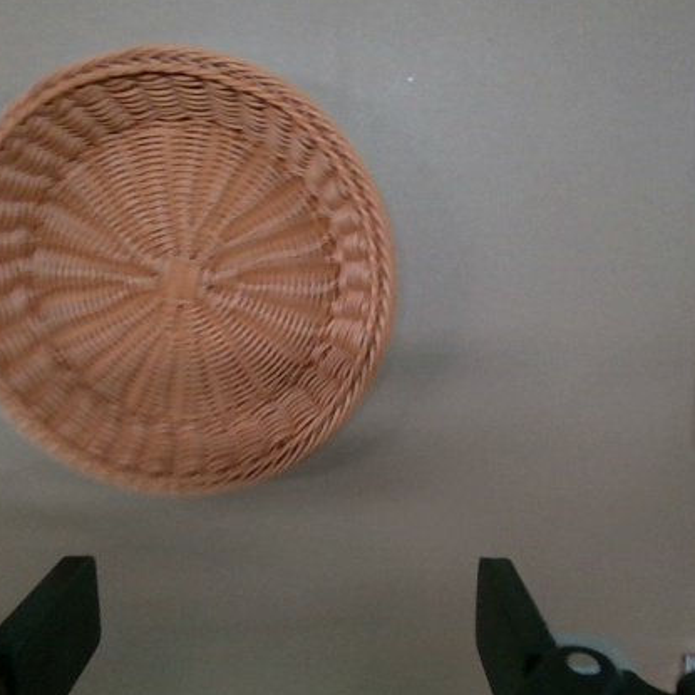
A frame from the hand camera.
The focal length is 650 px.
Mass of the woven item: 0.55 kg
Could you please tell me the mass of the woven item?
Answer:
0.55 kg
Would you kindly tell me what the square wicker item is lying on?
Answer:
It's round, not square; it's on a plain grey surface.
Please give the horizontal and the vertical move that line up the jaws with the basket at pixel (169, 270).
Answer:
left: 4.3 in / up: 2.6 in
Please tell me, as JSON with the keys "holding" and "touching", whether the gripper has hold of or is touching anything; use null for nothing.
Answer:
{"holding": null, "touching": null}
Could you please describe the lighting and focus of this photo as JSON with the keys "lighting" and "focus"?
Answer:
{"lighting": "dim and soft", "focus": "slightly soft"}
Is the basket at pixel (169, 270) beyond where the jaws end up after a 6 in advance along their pointing direction? Yes or no?
Answer:
yes
